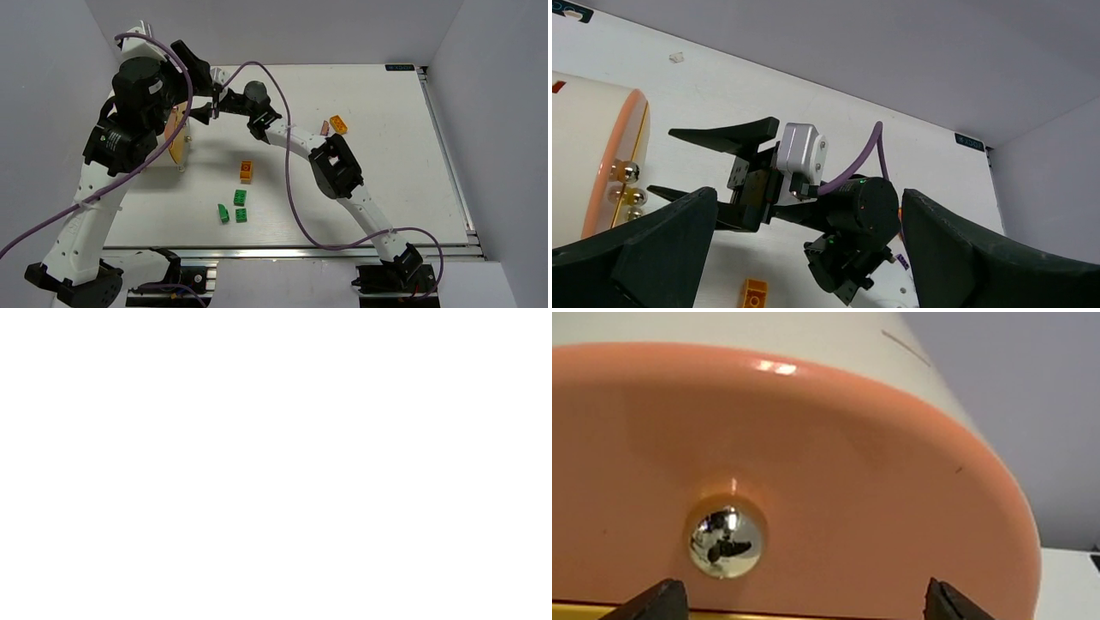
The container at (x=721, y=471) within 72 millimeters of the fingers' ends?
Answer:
Yes
